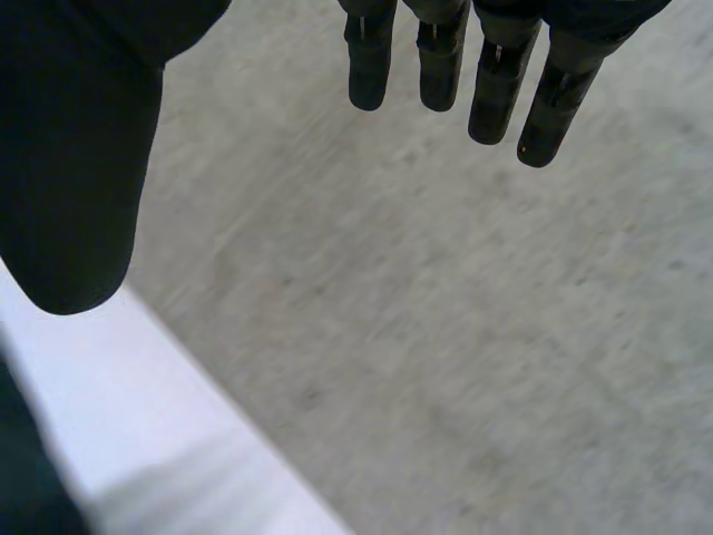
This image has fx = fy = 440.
I want to know how far the surface at (188,193) is from the camera. Roughly is fine.
Approx. 22 in
Does the surface at (54,396) appear closer to the camera than the surface at (247,173) in this picture? Write 1 for yes and 0 for no.
1
closest to cam between the surface at (653,457) and the surface at (177,227)?
The surface at (653,457)
What is the depth value of the surface at (412,457)? Roughly is fine.
Approx. 19 in
Give the depth of the surface at (82,339) relative to the camera. Roughly is fine.
Approx. 17 in
